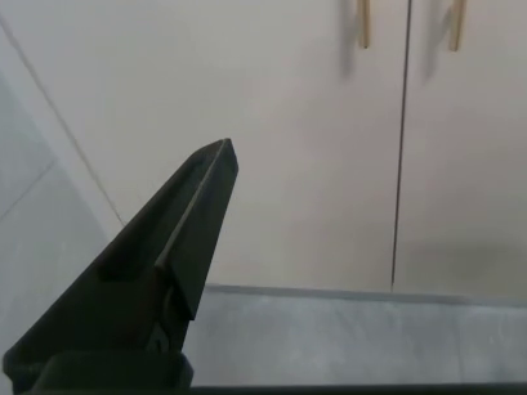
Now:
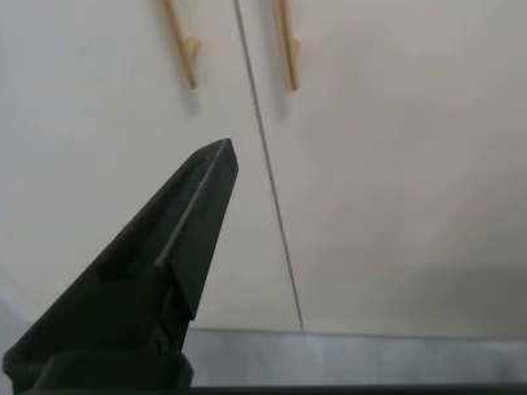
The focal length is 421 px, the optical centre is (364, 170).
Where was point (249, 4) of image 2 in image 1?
out of view
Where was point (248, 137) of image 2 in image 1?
[393, 96]
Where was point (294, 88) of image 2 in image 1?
[456, 49]
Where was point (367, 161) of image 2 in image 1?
[492, 120]
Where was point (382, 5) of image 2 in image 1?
out of view
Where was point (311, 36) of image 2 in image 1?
[473, 6]
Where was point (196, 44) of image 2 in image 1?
[374, 11]
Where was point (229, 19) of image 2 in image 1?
out of view
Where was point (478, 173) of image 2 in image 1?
out of view
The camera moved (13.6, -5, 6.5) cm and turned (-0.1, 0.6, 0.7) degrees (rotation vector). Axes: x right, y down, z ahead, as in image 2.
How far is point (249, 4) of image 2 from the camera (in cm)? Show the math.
Same point in image 1: out of view, so can't triangulate
Depth ~ 30.7 cm
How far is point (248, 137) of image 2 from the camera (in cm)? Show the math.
Same point in image 1: (393, 96)
Lens distortion: small
Corrected for the turn = (393, 96) rotated by (0.1, -0.6, -0.7) degrees = (388, 95)
Disparity in x = 388 - 248 = 140 px
Pixels from centre = 388 - 364 = 24 px
Depth = (focal length * move right - pixels from centre * move ahead) / disparity = (421 * 13.6 - 24 * 6.5) / 140 = (5725.6 - 156) / 140 = 5569.6 / 140 = 39.8 cm
